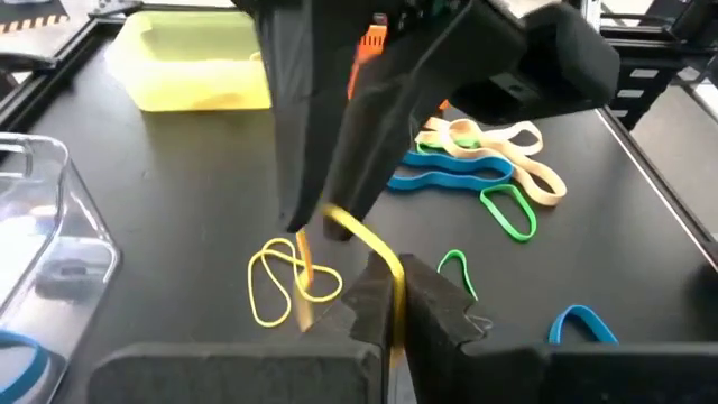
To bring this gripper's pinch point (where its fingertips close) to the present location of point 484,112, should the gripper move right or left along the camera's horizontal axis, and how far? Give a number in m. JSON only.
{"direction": "right", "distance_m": 0.048}

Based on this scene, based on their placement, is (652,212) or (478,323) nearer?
(478,323)

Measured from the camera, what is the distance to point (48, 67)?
44.6cm

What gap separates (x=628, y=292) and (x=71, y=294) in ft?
1.539

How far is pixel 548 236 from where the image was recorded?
1.165 feet

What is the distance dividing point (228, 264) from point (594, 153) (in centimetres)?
43.7

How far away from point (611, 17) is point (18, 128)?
3.118 ft

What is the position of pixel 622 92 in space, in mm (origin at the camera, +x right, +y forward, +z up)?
(480, 665, 209)

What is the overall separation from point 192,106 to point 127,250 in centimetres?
20.2

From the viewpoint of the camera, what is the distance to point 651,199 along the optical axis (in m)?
0.400

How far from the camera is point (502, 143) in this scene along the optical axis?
1.367 feet

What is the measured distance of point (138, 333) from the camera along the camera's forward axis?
0.269 metres

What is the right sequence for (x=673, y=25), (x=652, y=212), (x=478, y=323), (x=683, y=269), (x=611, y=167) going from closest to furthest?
1. (x=478, y=323)
2. (x=683, y=269)
3. (x=652, y=212)
4. (x=611, y=167)
5. (x=673, y=25)

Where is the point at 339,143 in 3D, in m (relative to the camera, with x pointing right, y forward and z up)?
(-0.008, 0.122, 0.021)

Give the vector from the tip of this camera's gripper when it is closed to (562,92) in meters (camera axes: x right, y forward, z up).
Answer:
(0.067, 0.029, 0.062)

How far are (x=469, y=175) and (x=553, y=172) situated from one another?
0.292ft

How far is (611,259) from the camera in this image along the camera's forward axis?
0.343 m

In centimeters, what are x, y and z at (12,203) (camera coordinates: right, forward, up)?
(-29.7, 30.6, 0.2)

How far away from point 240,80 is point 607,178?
17.30 inches

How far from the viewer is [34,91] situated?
42.8cm

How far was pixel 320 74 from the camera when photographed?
0.092 m

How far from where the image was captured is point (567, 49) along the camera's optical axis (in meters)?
0.120

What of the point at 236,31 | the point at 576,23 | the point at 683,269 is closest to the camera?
the point at 576,23

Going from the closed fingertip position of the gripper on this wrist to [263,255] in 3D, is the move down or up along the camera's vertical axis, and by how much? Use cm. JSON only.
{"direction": "down", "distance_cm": 2.4}

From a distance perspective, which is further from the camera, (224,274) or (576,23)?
(224,274)

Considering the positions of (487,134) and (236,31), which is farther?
(236,31)

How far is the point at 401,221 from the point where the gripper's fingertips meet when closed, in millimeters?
246
